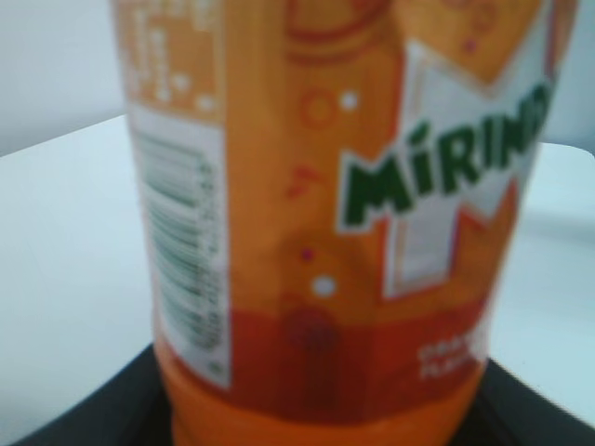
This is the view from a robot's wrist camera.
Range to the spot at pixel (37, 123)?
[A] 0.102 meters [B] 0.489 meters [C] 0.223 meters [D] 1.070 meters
[B]
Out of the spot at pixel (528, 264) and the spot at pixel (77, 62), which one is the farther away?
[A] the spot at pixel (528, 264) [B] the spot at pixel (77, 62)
[B]
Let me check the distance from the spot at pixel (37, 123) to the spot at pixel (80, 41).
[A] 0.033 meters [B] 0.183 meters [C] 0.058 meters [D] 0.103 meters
[D]
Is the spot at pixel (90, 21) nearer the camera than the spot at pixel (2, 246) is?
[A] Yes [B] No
[B]
